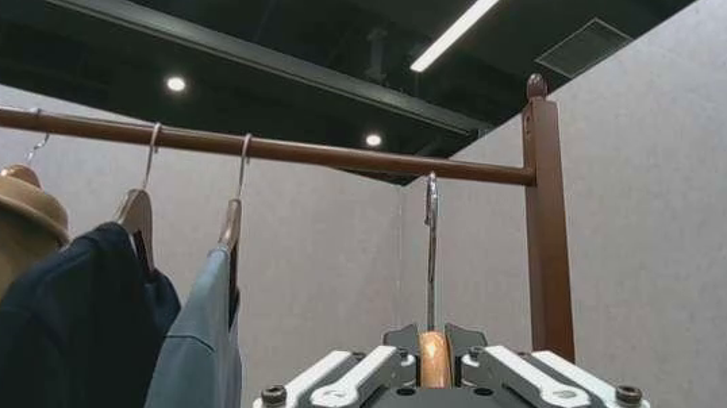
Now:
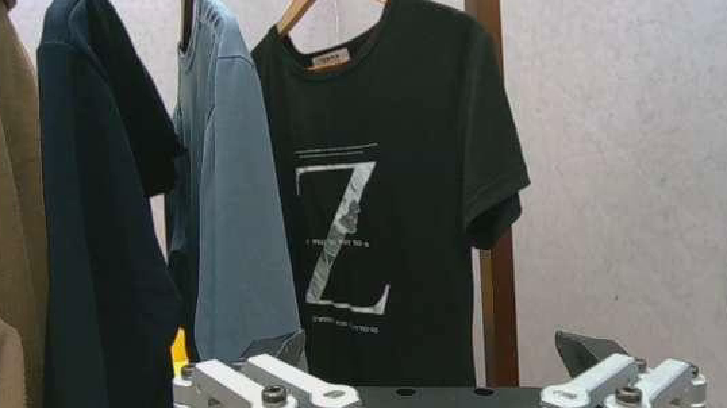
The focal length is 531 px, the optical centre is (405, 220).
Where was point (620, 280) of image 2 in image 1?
out of view
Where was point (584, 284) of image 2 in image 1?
out of view
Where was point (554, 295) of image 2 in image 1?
out of view
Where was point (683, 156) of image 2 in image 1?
out of view
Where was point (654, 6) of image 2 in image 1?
out of view
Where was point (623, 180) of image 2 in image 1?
out of view
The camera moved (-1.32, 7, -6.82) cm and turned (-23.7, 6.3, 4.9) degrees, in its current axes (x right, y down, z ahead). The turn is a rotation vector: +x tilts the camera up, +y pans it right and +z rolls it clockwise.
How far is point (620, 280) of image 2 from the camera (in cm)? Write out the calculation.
In image 1: out of view, so can't triangulate
Depth ≈ 140.2 cm
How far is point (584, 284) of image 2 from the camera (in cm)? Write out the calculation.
In image 1: out of view, so can't triangulate
Depth ≈ 149.6 cm
